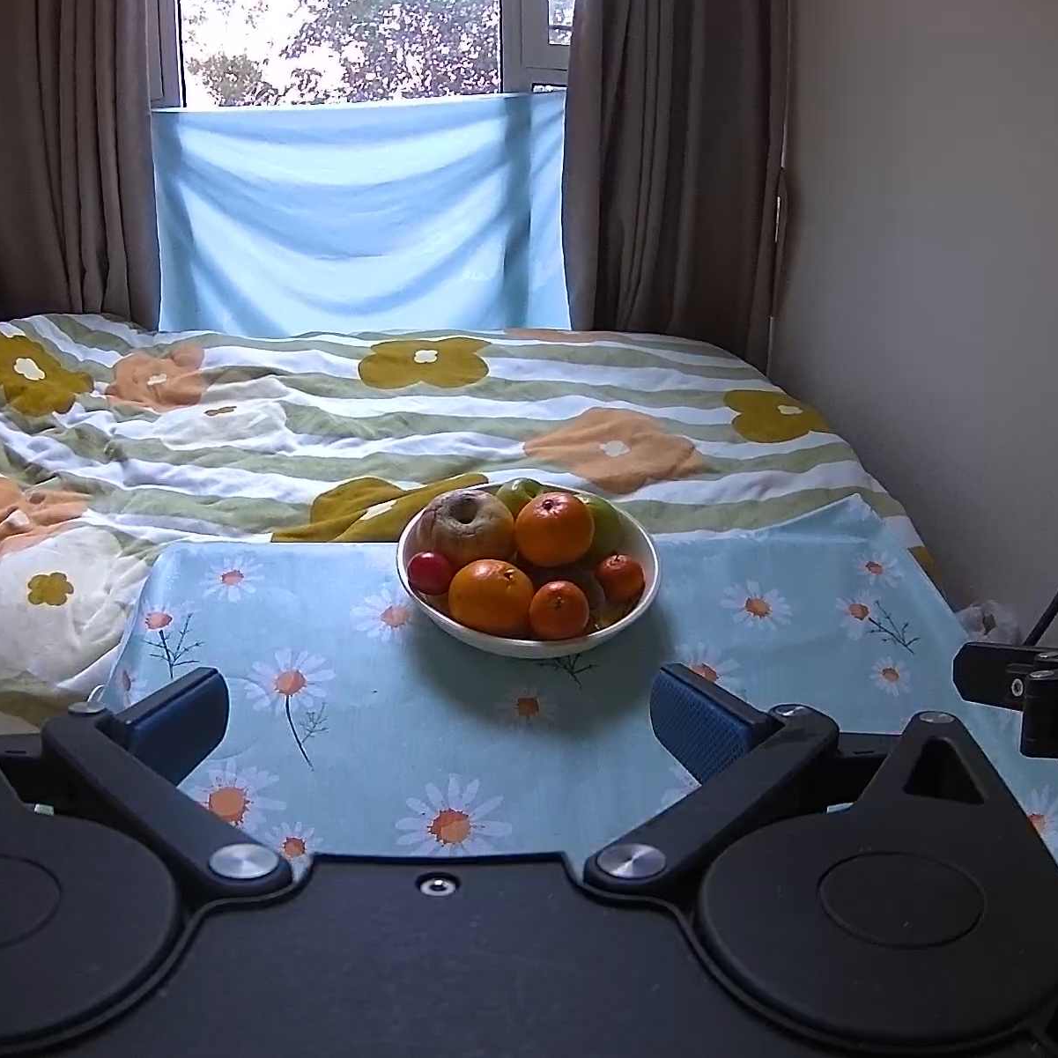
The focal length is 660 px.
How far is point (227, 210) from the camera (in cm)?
154.9
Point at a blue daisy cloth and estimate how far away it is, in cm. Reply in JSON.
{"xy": [377, 734], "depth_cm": 39.6}
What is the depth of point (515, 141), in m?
1.475
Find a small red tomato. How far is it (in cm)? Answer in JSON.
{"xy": [431, 571], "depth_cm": 45.2}
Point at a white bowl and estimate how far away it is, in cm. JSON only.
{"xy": [636, 543], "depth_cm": 50.5}
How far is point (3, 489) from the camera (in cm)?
94.7
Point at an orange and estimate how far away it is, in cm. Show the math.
Position in the image: (490, 595)
Endpoints: (448, 590), (530, 602)
Apparent size = sqrt((530 - 448)^2 + (602 - 590)^2) = 83 px
Physical size ≈ 5.5 cm
Depth = focal length * physical size / apparent size = 660 * 5.5 / 83 = 43.7 cm
